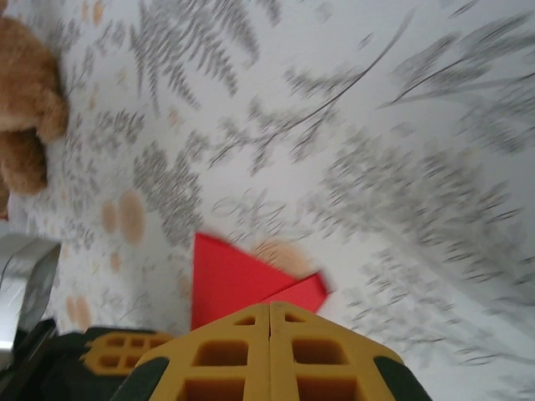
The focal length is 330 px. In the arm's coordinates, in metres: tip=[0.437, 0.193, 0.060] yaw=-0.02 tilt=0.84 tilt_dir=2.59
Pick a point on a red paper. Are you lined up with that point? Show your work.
Red paper: at (232, 281)
Spot straight below the gripper: (349, 283)
Error right in the image ≈ -0.067 m
Error up in the image ≈ -0.014 m
Image right, in the arm's axes = (cos(yaw), sin(yaw)) = (cos(-0.02), sin(-0.02)) = (1.000, -0.020)
Image up, in the arm's axes = (-sin(yaw), cos(yaw)) = (0.020, 1.000)
Move = error right * image right + error up * image up = -0.067 * (1.000, -0.020) + (-0.014) * (0.020, 1.000) = (-0.067, -0.013) m
New position = tip + move = (0.437, 0.193) + (-0.067, -0.013) = (0.370, 0.180) m
Distance to move = sqrt((-0.067)^2 + (-0.013)^2) = 0.068 m
Lined up (within 0.02 m)? 0.068 >= 0.02, so no
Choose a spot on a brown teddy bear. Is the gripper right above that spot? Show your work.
Brown teddy bear: at (34, 110)
Spot straight below the gripper: (349, 283)
Error right in the image ≈ -0.318 m
Error up in the image ≈ 0.106 m
Image right, in the arm's axes = (cos(yaw), sin(yaw)) = (cos(-0.02), sin(-0.02)) = (1.000, -0.020)
Image up, in the arm's axes = (-sin(yaw), cos(yaw)) = (0.020, 1.000)
Move = error right * image right + error up * image up = -0.318 * (1.000, -0.020) + 0.106 * (0.020, 1.000) = (-0.316, 0.112) m
New position = tip + move = (0.437, 0.193) + (-0.316, 0.112) = (0.121, 0.305) m
Distance to move = sqrt((-0.316)^2 + 0.112^2) = 0.335 m
Lined up (within 0.02 m)? 0.335 >= 0.02, so no
